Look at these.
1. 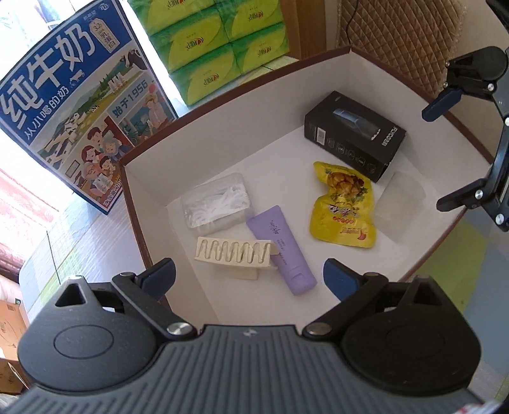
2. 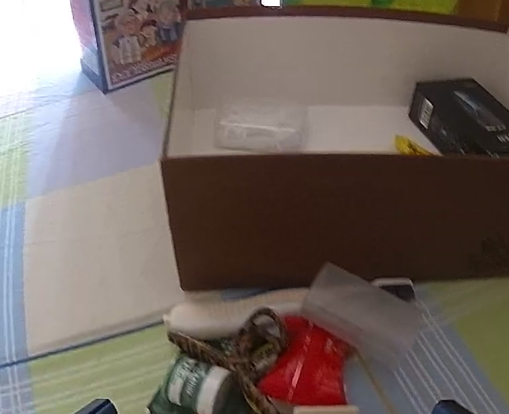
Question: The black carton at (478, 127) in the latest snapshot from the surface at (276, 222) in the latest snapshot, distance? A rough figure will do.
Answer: Approx. 0.25 m.

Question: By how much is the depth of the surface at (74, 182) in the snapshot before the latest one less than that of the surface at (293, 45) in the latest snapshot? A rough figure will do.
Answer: 0.22 m.

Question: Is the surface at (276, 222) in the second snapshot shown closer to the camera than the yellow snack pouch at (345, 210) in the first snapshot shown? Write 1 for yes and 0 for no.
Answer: 0

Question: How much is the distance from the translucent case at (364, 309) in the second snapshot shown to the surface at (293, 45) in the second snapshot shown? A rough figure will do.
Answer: Approx. 0.29 m.

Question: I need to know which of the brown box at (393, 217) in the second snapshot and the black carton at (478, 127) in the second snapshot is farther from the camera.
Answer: The black carton.

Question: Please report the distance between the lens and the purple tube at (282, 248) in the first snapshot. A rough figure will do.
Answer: Approx. 0.26 m.

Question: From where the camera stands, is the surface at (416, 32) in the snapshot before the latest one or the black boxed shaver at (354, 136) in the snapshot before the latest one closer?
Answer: The black boxed shaver at (354, 136) in the snapshot before the latest one.

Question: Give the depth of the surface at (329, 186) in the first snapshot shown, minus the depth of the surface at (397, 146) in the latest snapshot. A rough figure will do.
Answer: -0.17 m.

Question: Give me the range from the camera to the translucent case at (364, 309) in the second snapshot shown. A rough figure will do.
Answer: Approx. 0.31 m.

